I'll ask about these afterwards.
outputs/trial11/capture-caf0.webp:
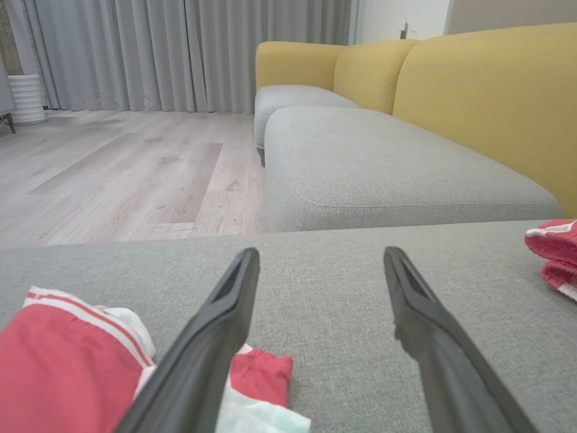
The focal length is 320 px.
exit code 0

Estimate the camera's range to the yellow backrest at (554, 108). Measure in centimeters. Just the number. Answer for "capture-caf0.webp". 63.7
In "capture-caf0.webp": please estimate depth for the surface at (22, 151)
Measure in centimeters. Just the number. 194.9
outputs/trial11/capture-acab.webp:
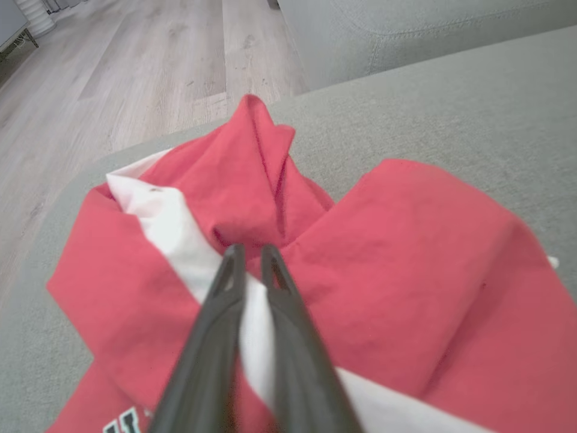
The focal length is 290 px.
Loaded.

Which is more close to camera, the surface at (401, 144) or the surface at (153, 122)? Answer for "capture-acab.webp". surface at (401, 144)
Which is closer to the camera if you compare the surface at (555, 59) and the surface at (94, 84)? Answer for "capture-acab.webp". surface at (555, 59)
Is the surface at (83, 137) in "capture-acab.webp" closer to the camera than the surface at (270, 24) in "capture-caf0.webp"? yep
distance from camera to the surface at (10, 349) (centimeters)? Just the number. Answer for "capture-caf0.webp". 14.8
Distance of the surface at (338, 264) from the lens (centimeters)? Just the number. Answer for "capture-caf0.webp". 27.9
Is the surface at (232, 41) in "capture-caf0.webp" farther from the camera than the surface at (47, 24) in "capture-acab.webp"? yep
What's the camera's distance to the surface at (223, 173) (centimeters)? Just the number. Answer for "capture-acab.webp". 12.0
